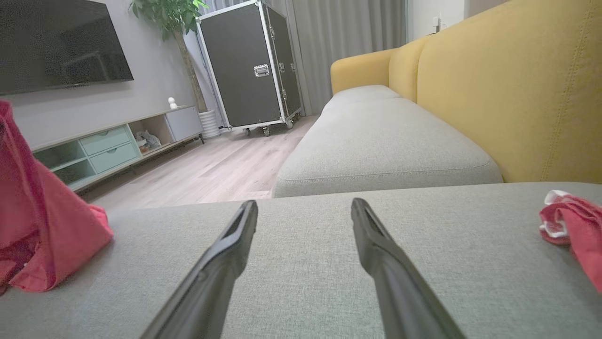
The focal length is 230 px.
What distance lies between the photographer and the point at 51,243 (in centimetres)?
28.8

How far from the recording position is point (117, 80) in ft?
7.23

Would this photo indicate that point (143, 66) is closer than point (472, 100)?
No

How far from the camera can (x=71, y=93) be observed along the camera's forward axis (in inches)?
74.54

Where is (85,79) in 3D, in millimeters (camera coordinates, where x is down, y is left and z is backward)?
(-945, 1882, -1931)

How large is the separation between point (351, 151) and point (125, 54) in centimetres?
294.5

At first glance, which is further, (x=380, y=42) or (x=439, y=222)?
(x=380, y=42)

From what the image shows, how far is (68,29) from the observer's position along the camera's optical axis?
1.79 metres

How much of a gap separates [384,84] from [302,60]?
4.711ft

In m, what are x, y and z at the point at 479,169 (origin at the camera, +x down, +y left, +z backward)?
(-0.041, -0.394, -0.505)

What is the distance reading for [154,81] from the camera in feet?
8.85

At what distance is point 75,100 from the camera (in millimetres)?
1916

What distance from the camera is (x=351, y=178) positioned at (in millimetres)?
563

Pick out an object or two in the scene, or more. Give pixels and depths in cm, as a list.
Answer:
- lifted garment (43, 221): 28.6 cm
- black flight case (249, 66): 240.9 cm
- yellow backrest (512, 89): 48.8 cm

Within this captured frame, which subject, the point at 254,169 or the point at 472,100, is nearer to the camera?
the point at 472,100

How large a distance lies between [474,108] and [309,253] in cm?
70.4

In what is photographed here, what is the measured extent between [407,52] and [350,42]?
1895mm

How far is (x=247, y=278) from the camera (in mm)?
249
